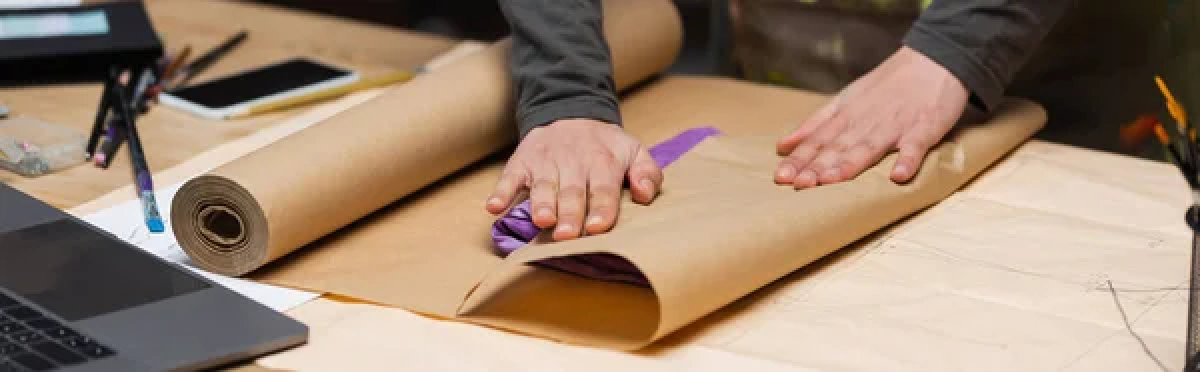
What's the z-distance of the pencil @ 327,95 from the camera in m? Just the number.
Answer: 1.67
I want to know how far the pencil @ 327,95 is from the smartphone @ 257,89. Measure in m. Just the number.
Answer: 0.05
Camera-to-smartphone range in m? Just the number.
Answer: 1.68
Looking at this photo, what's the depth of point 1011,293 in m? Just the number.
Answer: 1.33
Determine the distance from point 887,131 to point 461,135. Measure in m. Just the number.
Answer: 0.27
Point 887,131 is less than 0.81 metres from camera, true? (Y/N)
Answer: N
